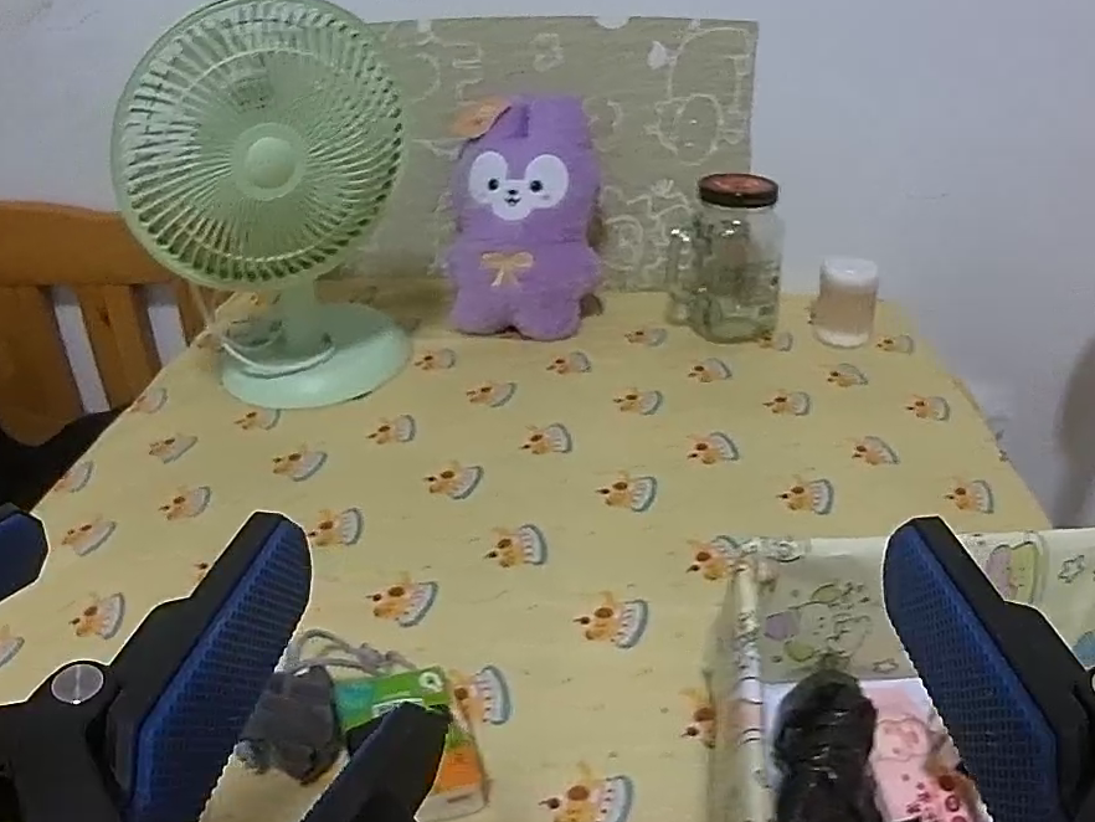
Operator: If I tell a helper to swap the green desk fan at pixel (267, 207) with the purple plush at pixel (518, 221), in which direction would they carry the purple plush at pixel (518, 221) across the image, left or right?
Robot: left
Operator: Suppose the green desk fan at pixel (267, 207) leans over sideways onto the purple plush at pixel (518, 221). Which side of the green desk fan at pixel (267, 207) should be propped, right or left, camera's view?
Robot: right
